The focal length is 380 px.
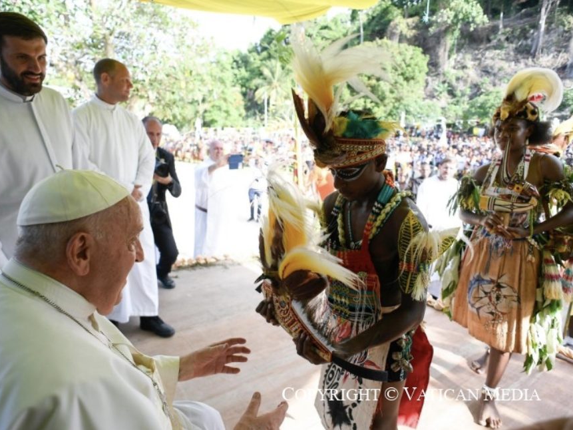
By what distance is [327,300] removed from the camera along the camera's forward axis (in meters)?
1.90

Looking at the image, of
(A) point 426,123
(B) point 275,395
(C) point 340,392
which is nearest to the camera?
(C) point 340,392

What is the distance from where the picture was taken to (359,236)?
180 centimetres

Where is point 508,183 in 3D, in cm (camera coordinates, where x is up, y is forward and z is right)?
(23, 273, 159)

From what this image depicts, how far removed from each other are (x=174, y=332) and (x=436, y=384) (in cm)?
248

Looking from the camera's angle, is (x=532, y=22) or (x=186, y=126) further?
(x=186, y=126)

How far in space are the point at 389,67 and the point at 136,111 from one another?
48.3ft

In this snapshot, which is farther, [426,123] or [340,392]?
[426,123]

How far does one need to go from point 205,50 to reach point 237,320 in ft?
45.6

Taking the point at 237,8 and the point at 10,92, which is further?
the point at 237,8

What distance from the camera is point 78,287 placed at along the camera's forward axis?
119 centimetres

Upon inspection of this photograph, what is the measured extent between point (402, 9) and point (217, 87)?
15.4m

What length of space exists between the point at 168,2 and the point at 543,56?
1879 centimetres

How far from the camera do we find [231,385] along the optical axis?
304 cm

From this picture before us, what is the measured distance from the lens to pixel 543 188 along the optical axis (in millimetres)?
2719

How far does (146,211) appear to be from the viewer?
12.5ft

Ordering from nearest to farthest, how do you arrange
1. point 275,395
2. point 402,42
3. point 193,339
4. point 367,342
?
point 367,342, point 275,395, point 193,339, point 402,42

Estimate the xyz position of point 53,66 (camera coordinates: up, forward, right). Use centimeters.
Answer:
(444, 1125, -695)

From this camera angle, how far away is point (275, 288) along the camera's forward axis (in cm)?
169

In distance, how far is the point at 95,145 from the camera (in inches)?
133

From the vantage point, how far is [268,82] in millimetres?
37178

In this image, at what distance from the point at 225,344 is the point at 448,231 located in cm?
117

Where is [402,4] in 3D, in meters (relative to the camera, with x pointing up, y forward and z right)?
(14.15, 25.49, 7.78)
